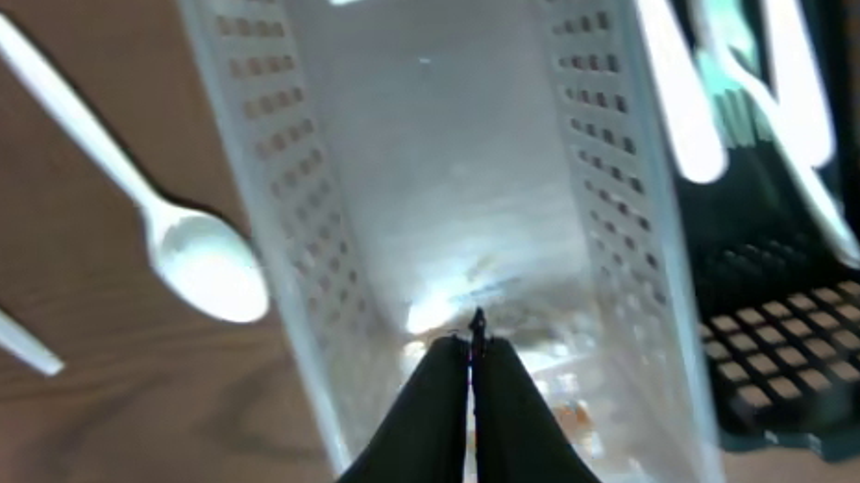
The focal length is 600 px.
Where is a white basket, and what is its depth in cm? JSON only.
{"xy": [435, 200], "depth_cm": 27.4}
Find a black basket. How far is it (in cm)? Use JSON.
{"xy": [855, 352], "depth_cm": 23.2}
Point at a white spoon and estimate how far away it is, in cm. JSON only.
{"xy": [700, 152], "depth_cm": 26.5}
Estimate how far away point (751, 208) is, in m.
0.277
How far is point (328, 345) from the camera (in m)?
0.206
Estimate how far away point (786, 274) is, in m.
0.281
